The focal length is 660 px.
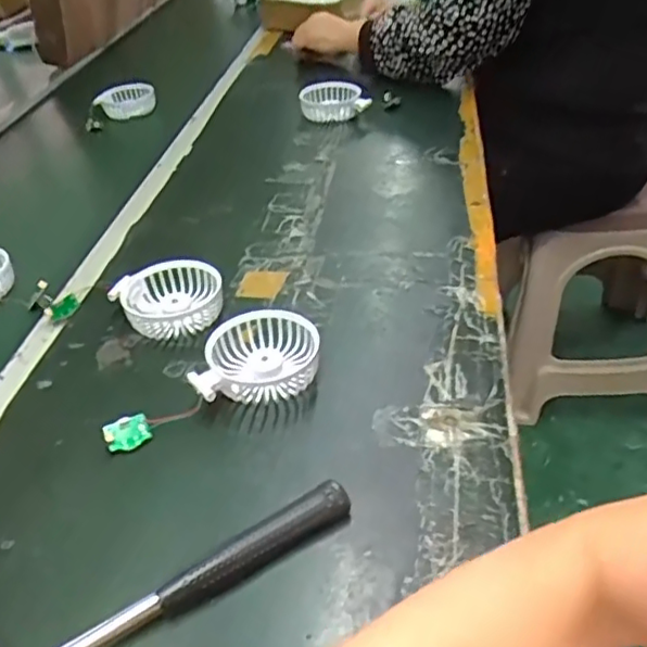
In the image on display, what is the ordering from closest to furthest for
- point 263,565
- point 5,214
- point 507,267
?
point 263,565 < point 507,267 < point 5,214

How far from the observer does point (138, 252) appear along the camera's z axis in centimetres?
70.7

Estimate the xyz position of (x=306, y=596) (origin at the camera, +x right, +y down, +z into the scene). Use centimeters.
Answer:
(-1.0, 16.2, 39.5)

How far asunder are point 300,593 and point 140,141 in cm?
95.6

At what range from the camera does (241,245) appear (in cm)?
71.7

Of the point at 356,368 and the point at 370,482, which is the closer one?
the point at 370,482

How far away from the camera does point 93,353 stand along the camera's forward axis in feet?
1.931

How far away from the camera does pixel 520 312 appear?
4.278 feet

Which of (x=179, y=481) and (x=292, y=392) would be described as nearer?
(x=179, y=481)

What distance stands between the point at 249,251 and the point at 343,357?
203mm

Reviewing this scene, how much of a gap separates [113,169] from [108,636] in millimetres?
1019

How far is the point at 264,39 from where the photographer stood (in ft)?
4.248

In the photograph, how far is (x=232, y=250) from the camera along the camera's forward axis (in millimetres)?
711

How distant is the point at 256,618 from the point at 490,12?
34.99 inches

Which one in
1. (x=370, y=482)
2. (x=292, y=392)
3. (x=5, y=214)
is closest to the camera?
(x=370, y=482)

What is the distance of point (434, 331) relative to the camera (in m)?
0.586

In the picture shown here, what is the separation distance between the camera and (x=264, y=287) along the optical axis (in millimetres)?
648

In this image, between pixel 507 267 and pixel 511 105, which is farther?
pixel 507 267

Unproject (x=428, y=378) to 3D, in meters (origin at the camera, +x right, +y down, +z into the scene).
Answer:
(0.084, 0.044, 0.533)

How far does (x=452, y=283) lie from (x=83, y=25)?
1.074 metres

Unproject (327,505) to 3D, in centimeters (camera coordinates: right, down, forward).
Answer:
(0.2, 11.6, 42.4)

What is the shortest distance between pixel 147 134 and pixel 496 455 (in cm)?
91.9

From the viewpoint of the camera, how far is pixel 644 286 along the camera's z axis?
57.99 inches
